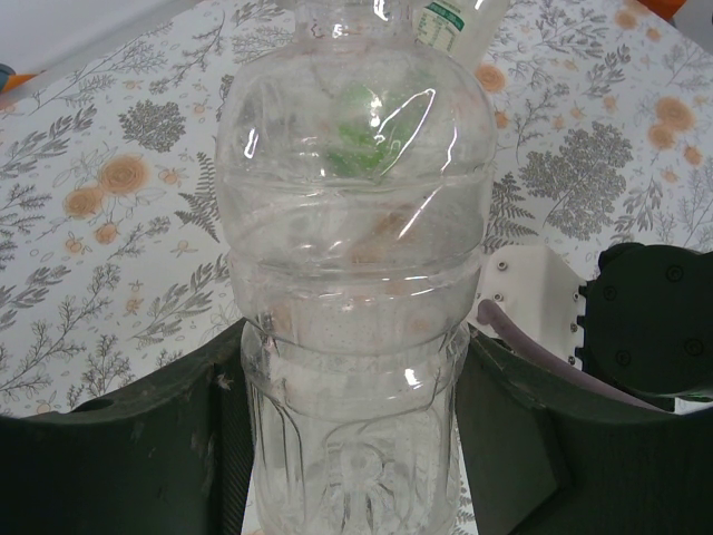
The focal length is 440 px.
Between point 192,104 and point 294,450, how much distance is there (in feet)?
1.316

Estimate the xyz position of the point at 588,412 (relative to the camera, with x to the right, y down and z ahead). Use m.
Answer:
(0.037, 0.022, 0.067)

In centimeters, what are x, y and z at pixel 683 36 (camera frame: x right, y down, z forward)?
(41.3, -28.9, 54.0)

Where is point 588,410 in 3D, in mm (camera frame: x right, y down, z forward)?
(37, 22, 68)

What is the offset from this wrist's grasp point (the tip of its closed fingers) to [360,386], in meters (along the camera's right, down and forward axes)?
(0.001, 0.012, -0.035)

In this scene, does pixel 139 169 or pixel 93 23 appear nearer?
pixel 139 169

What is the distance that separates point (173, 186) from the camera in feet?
1.299

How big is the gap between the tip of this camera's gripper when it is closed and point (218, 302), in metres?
0.243

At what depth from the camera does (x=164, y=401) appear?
0.249 ft

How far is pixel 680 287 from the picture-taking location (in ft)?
0.518

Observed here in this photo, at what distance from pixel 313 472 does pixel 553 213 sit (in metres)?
0.392

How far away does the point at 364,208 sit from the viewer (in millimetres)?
114

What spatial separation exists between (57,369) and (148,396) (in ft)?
1.054

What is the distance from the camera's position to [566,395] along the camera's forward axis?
79mm

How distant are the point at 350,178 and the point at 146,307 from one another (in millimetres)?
302

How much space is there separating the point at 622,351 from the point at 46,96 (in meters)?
0.508

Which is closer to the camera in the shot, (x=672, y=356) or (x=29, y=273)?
(x=672, y=356)

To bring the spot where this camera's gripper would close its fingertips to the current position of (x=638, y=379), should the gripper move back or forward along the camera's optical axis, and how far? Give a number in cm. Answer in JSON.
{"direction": "forward", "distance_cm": 1.9}

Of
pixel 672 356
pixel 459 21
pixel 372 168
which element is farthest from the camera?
pixel 459 21

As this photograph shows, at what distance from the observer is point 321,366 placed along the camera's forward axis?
11.4 cm

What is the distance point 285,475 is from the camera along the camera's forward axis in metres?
0.122

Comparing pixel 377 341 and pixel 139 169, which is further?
pixel 139 169

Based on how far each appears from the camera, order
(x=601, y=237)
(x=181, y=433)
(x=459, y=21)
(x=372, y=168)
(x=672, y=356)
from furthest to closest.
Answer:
(x=601, y=237) > (x=459, y=21) > (x=672, y=356) > (x=372, y=168) > (x=181, y=433)

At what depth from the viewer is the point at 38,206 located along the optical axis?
376mm

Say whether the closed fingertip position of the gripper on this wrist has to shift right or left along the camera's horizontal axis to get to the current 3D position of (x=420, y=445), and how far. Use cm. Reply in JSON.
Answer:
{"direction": "right", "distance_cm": 1.9}

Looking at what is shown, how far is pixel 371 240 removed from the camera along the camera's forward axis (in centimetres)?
11.4

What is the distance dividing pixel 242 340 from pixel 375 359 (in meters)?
0.037
